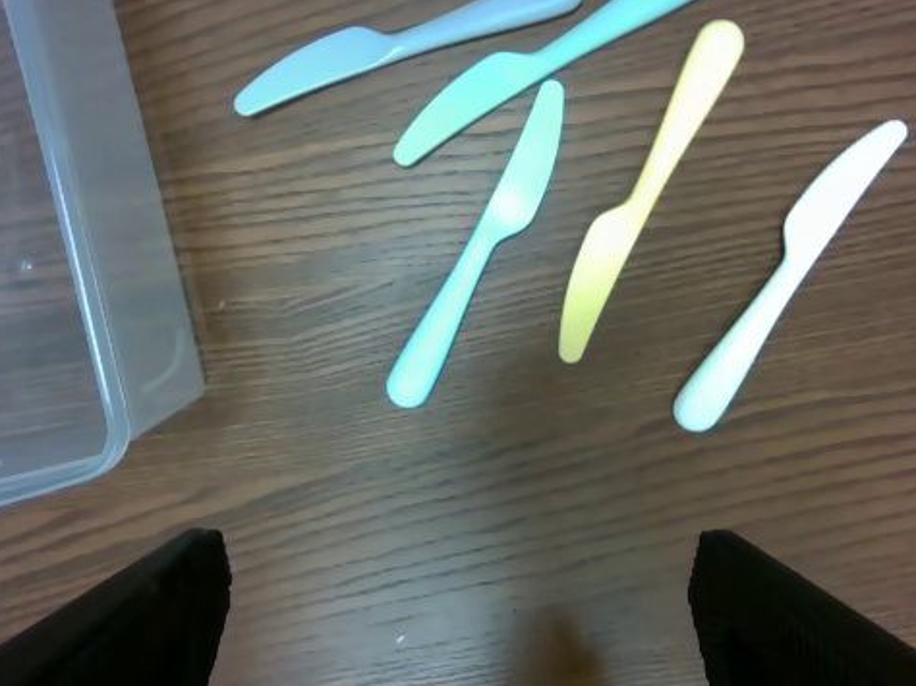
Rotating the image by a half turn, which half holds the yellow knife at pixel [615, 230], left or right?
A. left B. right
A.
If a robot wrongly reported which side of the white knife at pixel [822, 211] the yellow knife at pixel [615, 230] is on, what did it report, left or right?
A. left B. right
B.
